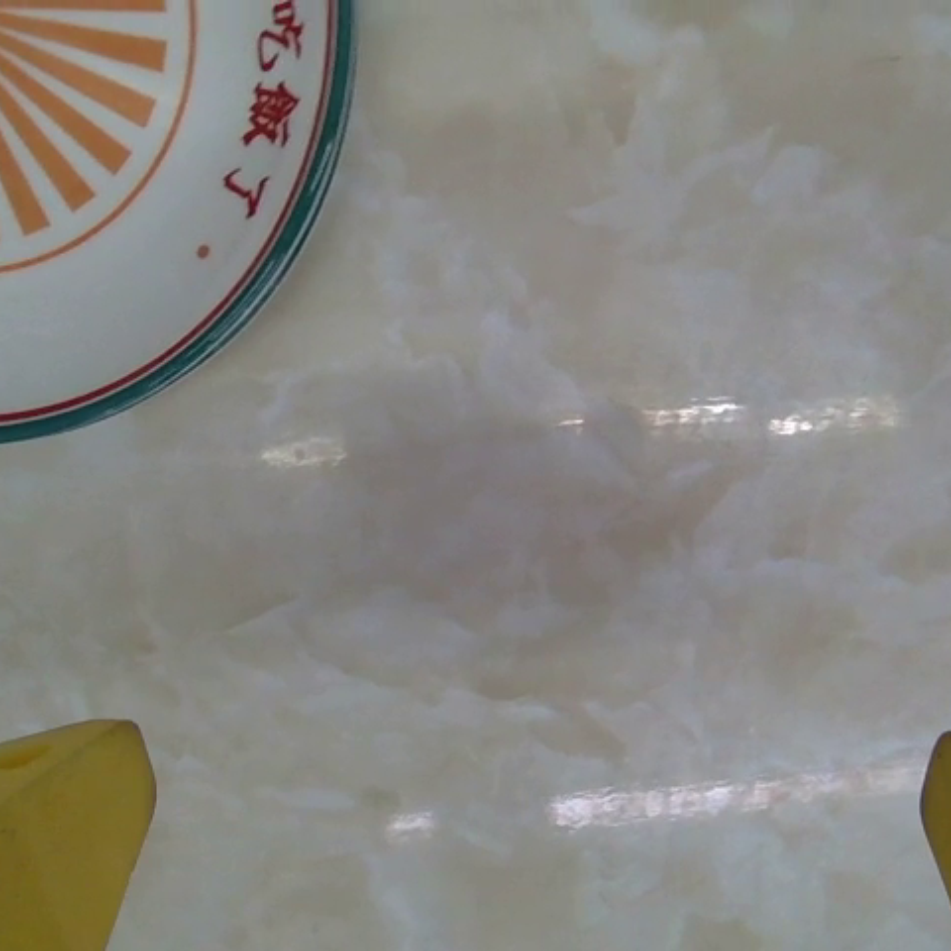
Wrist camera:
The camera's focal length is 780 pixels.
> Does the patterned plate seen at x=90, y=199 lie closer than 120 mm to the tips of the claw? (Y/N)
N.
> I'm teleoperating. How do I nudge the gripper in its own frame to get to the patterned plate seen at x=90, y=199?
113 mm left, 51 mm up and 136 mm forward.
